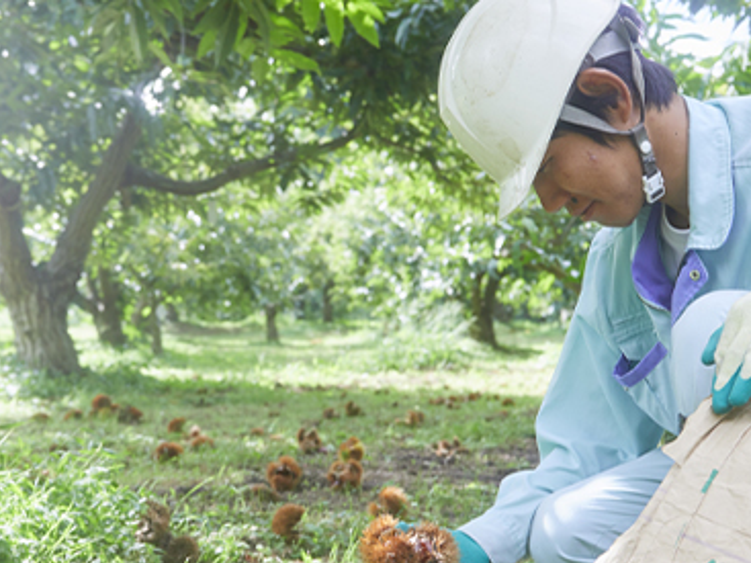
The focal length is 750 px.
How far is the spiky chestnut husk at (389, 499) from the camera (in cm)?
261.5
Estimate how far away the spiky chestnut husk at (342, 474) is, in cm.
319.7
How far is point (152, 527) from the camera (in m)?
2.297
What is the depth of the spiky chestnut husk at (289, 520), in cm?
248.8
